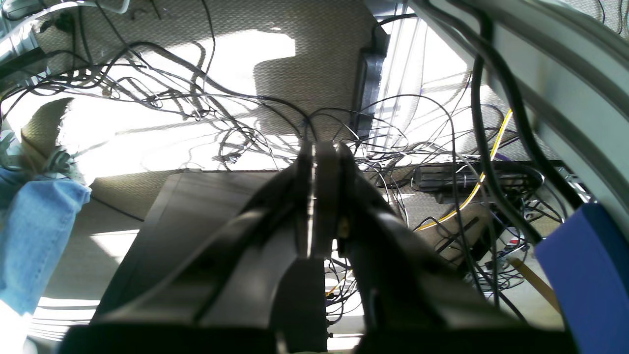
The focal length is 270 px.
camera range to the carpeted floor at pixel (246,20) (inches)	21
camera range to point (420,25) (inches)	21
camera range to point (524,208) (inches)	34
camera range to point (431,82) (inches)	24
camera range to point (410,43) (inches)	22
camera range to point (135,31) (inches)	22
